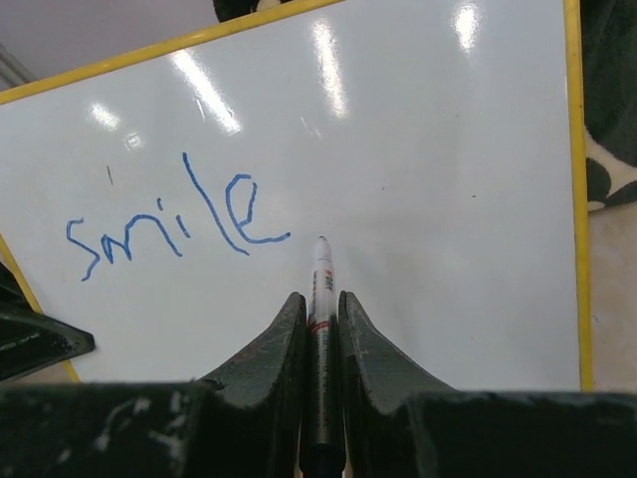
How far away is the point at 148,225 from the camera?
0.259 m

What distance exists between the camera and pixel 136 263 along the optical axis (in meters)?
0.273

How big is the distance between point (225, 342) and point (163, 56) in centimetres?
17.1

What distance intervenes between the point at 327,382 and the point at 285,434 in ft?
0.109

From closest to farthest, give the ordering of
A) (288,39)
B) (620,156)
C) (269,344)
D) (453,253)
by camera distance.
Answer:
(269,344), (288,39), (453,253), (620,156)

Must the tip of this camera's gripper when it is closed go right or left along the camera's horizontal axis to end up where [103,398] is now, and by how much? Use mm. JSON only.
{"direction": "left", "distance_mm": 20}

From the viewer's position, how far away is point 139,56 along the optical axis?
22.0cm

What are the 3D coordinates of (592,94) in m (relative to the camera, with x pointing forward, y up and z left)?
(0.269, 0.094, -0.178)

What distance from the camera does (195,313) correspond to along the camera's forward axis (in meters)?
0.280

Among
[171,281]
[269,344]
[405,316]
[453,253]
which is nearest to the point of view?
[269,344]

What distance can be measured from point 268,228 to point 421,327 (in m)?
0.104

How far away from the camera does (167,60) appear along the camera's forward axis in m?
0.218

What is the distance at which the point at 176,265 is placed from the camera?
0.875 ft

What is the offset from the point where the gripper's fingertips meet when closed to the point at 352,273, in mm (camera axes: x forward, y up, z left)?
(93, 2, -17)

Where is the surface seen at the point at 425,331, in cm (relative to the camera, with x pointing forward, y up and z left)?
(24.6, -5.3, -6.2)

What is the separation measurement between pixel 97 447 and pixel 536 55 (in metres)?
0.206

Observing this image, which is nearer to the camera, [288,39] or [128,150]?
[288,39]

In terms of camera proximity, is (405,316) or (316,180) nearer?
(316,180)

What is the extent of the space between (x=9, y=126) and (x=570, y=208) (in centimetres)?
30.7

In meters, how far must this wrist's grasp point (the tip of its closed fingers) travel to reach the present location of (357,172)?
0.089

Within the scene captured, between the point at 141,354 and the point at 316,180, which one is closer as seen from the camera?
the point at 316,180

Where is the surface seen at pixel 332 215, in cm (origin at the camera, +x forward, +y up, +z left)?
(23.0, 1.2, -0.8)

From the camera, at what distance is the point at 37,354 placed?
30.2cm

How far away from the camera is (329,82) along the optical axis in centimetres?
20.3

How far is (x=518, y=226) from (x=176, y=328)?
0.717ft

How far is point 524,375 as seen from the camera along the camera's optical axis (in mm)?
243

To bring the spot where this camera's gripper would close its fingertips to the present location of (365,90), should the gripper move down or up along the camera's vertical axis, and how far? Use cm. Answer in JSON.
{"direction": "up", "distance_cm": 9.1}
